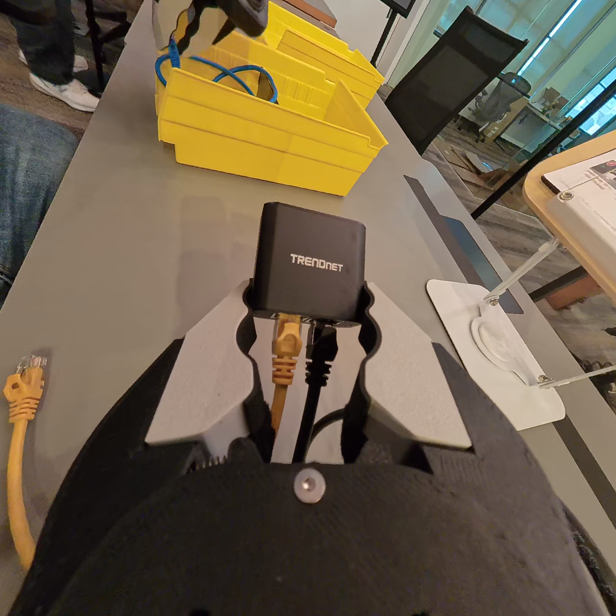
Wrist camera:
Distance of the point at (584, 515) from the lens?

0.285 m

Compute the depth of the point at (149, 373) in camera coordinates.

0.077 m

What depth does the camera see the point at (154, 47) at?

0.480 m

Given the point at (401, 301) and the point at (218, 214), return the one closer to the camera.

The point at (218, 214)

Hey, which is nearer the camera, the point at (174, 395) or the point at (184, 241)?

The point at (174, 395)

